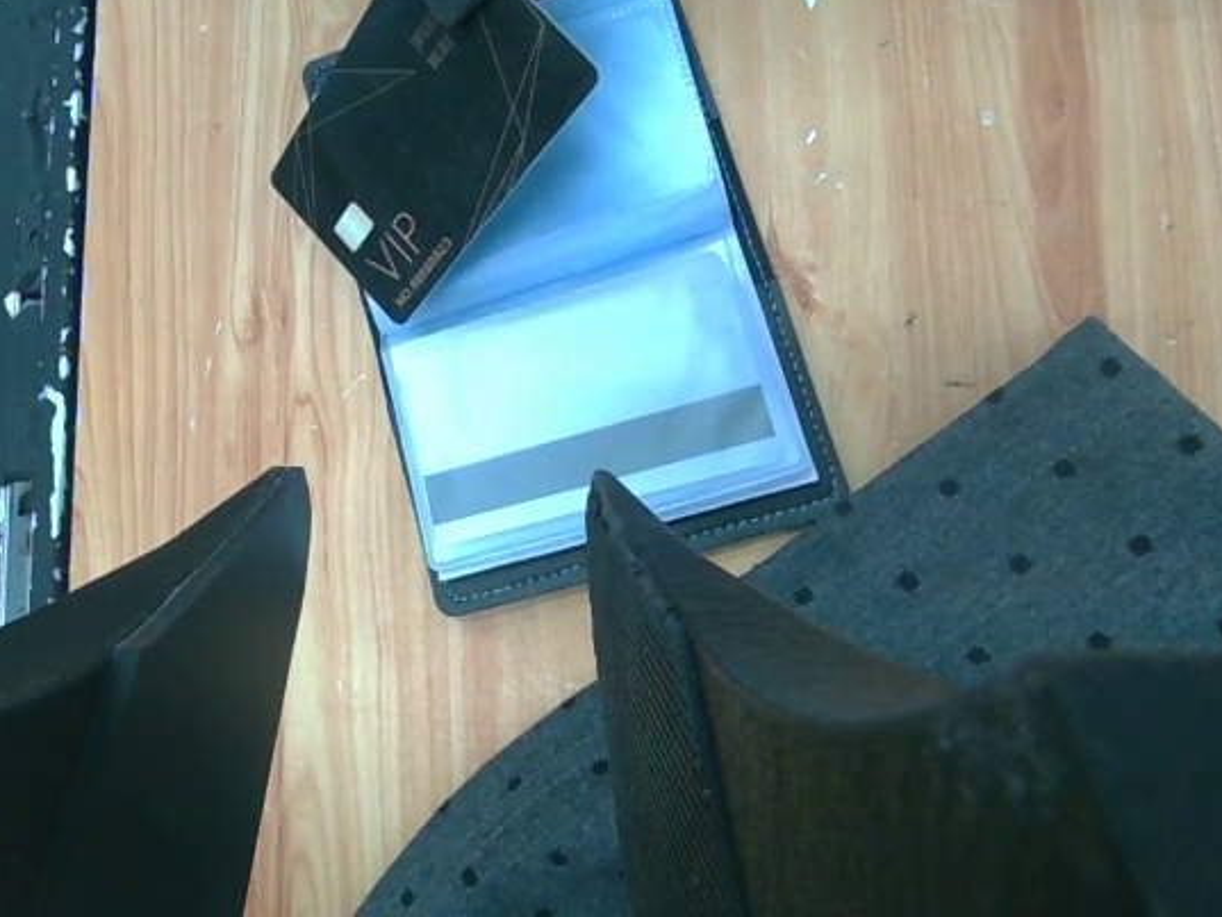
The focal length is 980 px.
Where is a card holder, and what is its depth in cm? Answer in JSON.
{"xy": [595, 353], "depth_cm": 24.3}
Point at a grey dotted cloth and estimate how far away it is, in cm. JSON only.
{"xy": [1084, 524], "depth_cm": 20.5}
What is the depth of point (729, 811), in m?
0.061
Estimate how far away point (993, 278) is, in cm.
22.9
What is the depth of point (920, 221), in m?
0.235
